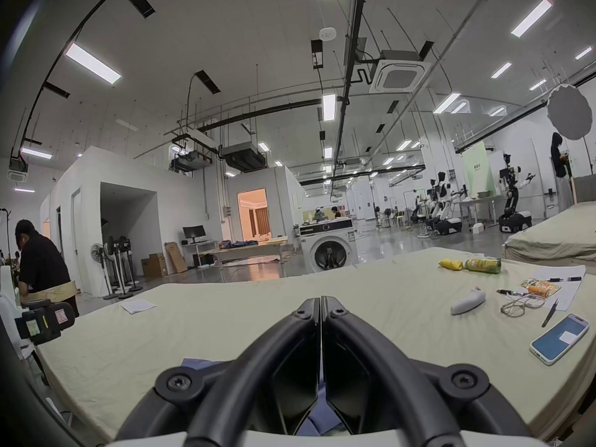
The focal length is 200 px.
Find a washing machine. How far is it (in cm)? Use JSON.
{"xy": [329, 246], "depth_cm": 225.6}
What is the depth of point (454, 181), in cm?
632.0
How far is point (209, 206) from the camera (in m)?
6.329
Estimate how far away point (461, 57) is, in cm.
438.5
